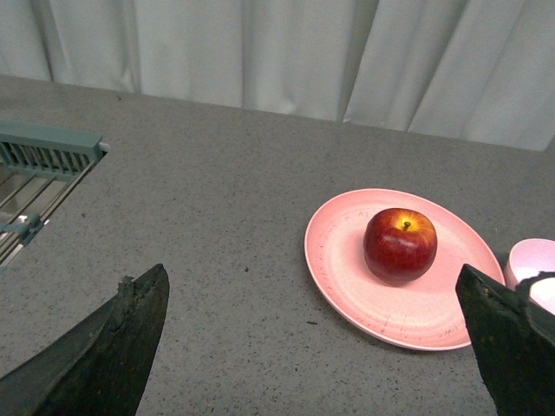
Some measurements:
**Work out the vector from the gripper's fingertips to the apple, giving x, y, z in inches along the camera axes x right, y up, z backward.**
(4.5, -0.5, -9.9)

